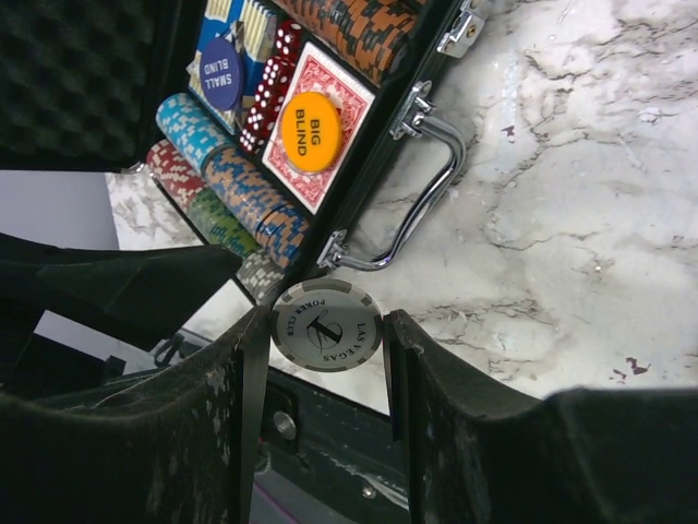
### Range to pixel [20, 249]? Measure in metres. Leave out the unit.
0.18

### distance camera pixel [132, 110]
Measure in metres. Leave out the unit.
0.36

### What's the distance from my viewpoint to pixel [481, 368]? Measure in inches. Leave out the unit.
11

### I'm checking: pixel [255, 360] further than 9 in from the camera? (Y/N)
N

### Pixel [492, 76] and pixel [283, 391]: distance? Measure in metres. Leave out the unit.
0.32

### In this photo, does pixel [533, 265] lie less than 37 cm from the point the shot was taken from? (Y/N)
Y

